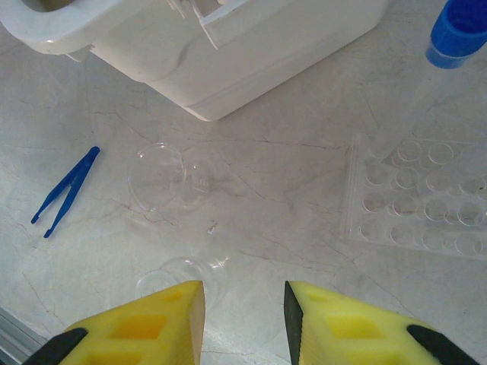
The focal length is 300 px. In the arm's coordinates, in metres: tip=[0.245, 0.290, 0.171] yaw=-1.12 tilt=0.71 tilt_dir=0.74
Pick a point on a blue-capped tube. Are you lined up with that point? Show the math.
Blue-capped tube: pixel (459, 30)
Where the gripper would land if it went straight down: (291, 267)
Gap right in the picture ≈ 0.066 m
Gap up in the picture ≈ 0.074 m
Picture right, in the arm's axes = (cos(yaw), sin(yaw)) = (cos(-1.12), sin(-1.12)) = (0.436, -0.900)
Picture up, in the arm's axes = (-sin(yaw), cos(yaw)) = (0.900, 0.436)
Move = gap right × picture right + gap up × picture up = 0.066 × (0.436, -0.900) + 0.074 × (0.900, 0.436) = (0.095, -0.027) m
New position = tip + move = (0.245, 0.290) + (0.095, -0.027) = (0.340, 0.263) m
Length of the move = √(0.095² + (-0.027)²) = 0.099 m
Lined up (within 0.02 m)? 0.099 ≥ 0.02, so no
